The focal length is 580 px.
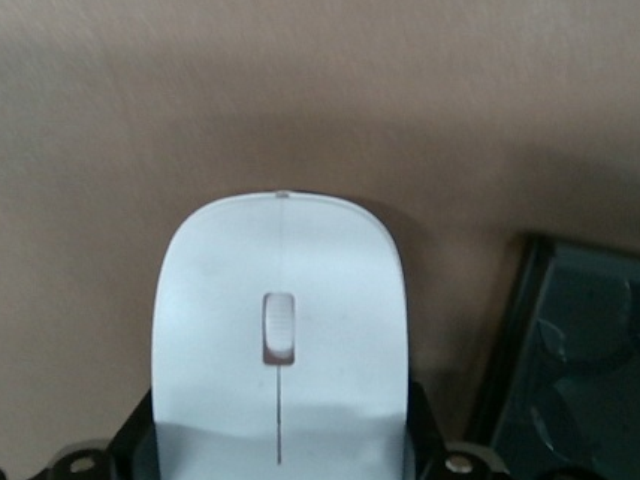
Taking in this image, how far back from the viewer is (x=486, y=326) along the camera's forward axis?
0.149 metres

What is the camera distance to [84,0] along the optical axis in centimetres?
12.7

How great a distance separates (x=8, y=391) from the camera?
0.153m

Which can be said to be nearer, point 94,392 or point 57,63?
point 57,63

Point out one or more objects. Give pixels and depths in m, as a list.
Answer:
- phone [631, 376]: 0.143 m
- mouse [280, 359]: 0.130 m

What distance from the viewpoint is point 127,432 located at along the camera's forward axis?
133 mm

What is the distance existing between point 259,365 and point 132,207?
0.160ft

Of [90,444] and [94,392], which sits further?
[94,392]

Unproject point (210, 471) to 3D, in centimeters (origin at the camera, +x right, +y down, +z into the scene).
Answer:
(-2.5, 5.3, 13.4)

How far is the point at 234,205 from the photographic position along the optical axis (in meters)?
0.127

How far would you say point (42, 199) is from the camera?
0.139 m

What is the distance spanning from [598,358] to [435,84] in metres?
0.077

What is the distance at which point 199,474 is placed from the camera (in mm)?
134

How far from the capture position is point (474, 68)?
0.132 m

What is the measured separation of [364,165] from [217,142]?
0.035 metres

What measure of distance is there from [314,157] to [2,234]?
0.258 ft

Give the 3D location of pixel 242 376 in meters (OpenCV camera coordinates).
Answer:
(-0.017, 0.030, 0.130)
